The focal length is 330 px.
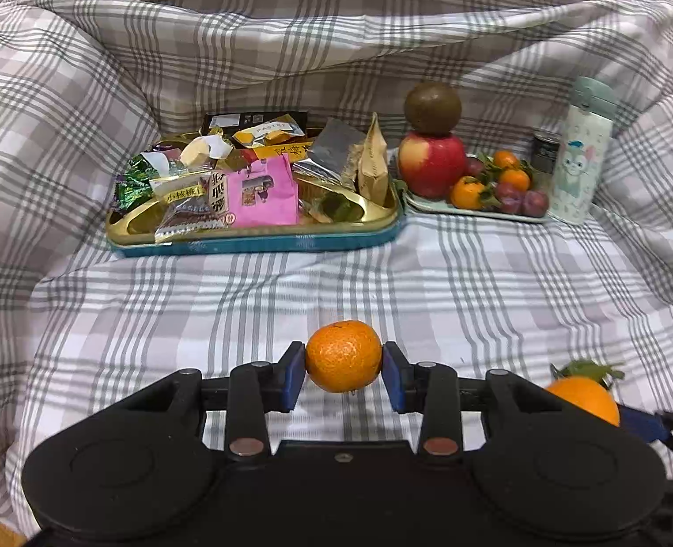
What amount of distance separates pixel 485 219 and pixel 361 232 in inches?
5.99

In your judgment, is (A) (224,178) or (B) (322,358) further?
(A) (224,178)

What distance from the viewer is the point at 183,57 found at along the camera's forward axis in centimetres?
29.2

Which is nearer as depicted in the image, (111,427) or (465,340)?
(111,427)

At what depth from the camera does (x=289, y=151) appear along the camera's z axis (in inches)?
12.88

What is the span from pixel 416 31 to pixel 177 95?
301 millimetres

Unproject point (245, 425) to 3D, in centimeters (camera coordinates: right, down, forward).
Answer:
(-2.1, 3.5, 6.8)

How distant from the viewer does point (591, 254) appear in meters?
0.310

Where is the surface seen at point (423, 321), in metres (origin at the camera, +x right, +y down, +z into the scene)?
(0.068, 0.038, 0.249)

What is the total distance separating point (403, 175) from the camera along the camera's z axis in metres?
0.341

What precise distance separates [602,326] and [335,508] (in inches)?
12.61

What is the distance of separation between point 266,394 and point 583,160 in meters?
0.414

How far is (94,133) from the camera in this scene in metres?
0.276

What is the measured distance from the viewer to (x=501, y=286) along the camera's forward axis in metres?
0.276

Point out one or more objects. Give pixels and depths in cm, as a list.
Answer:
- snack tin (254,242): 28.1 cm

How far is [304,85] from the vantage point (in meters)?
0.373

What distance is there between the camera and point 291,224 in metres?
0.279

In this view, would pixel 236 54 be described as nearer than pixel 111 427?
No
